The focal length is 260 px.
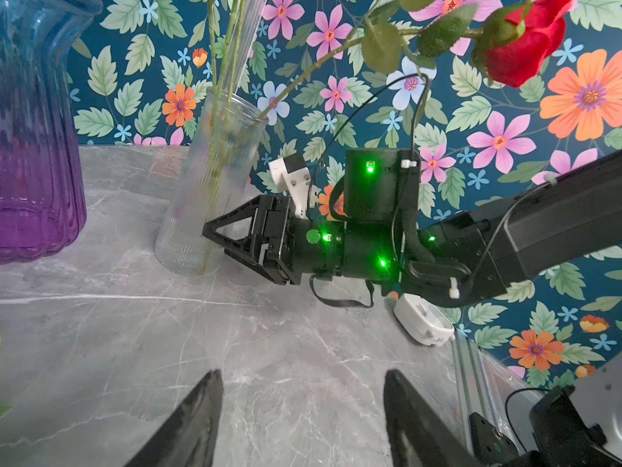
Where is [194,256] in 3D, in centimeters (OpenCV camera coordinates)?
(-14.9, 2.8, 33.0)

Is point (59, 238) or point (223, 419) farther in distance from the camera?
point (59, 238)

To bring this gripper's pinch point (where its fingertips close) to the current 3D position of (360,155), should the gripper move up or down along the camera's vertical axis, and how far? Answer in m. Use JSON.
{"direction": "up", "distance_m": 0.116}

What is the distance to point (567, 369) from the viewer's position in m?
0.533

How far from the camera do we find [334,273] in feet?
0.881

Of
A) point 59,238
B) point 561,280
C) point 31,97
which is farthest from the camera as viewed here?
point 561,280

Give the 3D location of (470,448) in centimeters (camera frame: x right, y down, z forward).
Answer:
(21.5, 27.0, 35.0)

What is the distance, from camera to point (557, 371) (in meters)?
0.541

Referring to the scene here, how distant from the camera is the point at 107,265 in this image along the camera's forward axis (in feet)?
0.937

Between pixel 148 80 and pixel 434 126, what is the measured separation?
55.2 cm

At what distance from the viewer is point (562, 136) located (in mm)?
447

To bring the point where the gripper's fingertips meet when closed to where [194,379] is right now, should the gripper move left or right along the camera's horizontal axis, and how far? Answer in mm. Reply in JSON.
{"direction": "left", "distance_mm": 109}

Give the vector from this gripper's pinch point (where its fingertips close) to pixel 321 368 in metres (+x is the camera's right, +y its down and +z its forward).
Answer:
(0.015, 0.107, 0.233)

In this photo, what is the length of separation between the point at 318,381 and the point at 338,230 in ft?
0.576

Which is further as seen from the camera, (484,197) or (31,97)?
(484,197)

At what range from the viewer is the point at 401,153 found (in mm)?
226

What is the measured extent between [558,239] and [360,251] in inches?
5.79

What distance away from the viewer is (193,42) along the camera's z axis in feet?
1.705

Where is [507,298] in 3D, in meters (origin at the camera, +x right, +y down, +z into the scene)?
(0.403, 0.126, 0.541)

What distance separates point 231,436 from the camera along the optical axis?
0.225 metres

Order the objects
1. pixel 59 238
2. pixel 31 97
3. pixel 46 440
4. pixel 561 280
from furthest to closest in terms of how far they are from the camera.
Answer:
pixel 561 280
pixel 59 238
pixel 31 97
pixel 46 440

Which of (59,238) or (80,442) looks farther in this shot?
(59,238)

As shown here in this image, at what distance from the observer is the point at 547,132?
454 mm

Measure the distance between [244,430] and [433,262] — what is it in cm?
21.7

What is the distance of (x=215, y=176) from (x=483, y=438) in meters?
0.482

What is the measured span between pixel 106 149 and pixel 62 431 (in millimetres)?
416

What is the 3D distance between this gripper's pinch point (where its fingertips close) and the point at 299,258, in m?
0.175
